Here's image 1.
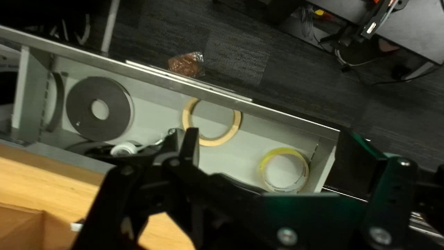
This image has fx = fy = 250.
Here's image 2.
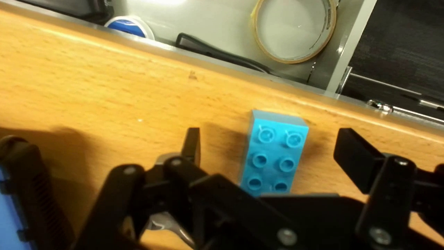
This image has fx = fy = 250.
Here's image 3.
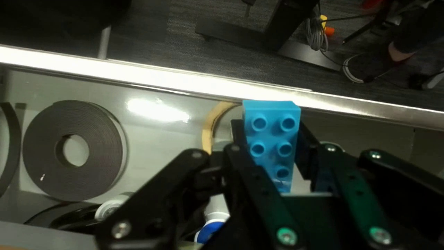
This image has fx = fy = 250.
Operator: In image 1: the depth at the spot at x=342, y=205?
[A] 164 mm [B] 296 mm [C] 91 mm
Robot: [C]
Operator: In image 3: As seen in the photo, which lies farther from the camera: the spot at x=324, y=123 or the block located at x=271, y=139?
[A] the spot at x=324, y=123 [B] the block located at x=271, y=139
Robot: [A]
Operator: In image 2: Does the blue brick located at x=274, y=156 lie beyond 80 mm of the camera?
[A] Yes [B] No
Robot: [A]
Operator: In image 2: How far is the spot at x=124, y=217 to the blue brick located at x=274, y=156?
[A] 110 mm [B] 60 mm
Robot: [A]
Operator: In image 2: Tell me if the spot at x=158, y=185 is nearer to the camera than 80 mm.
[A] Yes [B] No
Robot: [B]
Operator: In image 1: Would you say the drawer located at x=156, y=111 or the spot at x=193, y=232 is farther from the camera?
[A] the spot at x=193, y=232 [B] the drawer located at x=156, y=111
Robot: [B]
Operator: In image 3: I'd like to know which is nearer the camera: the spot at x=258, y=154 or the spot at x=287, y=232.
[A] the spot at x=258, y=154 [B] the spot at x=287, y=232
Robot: [B]
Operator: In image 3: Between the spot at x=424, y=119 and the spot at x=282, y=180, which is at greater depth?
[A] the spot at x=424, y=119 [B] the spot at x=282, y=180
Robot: [A]
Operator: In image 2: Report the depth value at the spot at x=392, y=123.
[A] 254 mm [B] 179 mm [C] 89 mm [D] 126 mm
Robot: [B]
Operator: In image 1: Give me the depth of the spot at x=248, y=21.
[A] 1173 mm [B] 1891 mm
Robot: [A]
